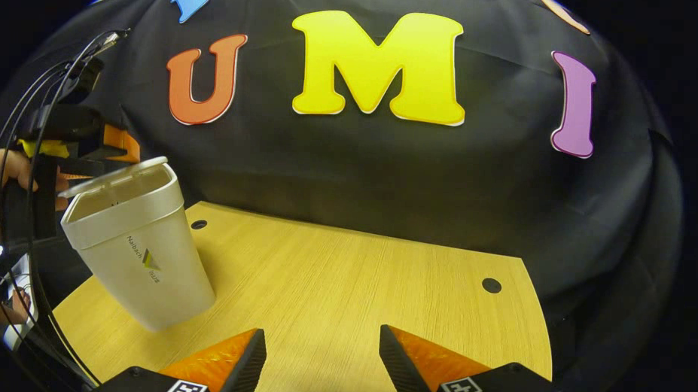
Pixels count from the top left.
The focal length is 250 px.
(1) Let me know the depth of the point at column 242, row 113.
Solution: 54.8cm
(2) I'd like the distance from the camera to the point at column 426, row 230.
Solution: 60.2cm
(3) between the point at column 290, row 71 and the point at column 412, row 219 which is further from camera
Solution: the point at column 412, row 219
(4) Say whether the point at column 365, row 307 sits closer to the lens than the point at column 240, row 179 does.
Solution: yep
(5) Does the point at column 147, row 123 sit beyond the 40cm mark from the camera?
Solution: yep
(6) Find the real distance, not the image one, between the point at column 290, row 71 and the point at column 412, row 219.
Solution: 49.7cm
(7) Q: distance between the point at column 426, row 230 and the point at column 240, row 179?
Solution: 53.6cm
